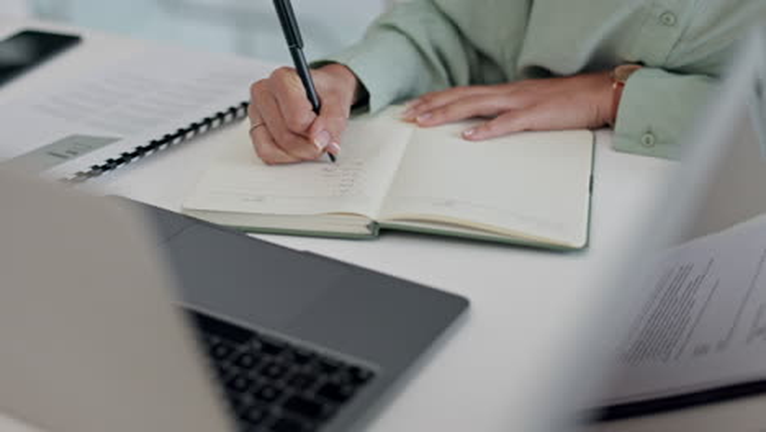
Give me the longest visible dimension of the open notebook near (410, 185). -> 27.5 centimeters
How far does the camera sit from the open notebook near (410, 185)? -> 96.7 centimeters
